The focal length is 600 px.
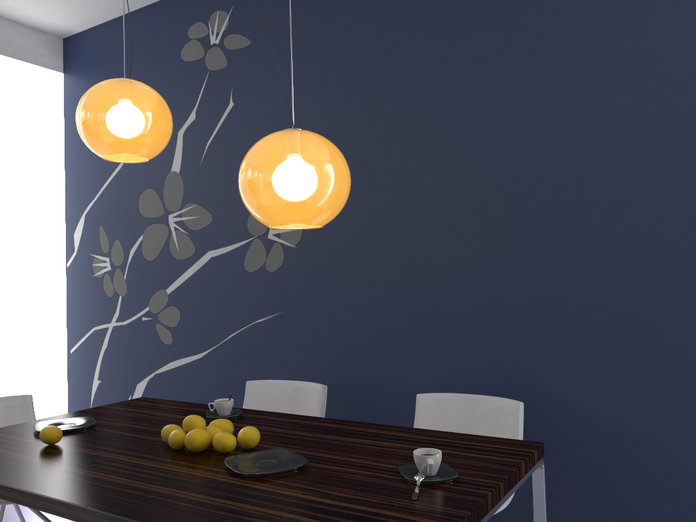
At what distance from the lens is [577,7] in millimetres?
2935

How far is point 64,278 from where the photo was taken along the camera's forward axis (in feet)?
17.7

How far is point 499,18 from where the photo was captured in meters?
3.14

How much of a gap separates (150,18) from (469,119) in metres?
2.76

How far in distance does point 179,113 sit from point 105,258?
4.40 feet

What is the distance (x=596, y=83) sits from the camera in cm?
288

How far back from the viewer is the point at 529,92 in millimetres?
3051

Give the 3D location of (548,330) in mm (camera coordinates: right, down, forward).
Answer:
(992, 345, 2987)

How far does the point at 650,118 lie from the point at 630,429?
1434 millimetres

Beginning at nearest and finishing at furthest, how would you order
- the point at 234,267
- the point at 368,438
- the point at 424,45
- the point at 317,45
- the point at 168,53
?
1. the point at 368,438
2. the point at 424,45
3. the point at 317,45
4. the point at 234,267
5. the point at 168,53

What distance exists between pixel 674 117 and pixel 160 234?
3394mm

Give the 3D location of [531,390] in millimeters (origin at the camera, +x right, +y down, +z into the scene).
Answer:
(923, 650, 3025)

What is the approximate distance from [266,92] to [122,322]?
2131 millimetres

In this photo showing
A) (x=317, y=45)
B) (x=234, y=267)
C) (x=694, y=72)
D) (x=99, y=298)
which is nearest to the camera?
(x=694, y=72)

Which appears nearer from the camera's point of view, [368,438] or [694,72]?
[368,438]

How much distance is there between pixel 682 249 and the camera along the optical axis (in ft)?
8.81

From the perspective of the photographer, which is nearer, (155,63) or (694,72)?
(694,72)

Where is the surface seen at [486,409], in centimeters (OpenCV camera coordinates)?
(63, 68, 275)

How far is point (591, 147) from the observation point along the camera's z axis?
2891 millimetres

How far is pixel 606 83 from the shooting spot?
286cm

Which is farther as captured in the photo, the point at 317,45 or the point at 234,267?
the point at 234,267

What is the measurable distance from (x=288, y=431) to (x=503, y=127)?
1.88 m

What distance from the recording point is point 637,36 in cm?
279
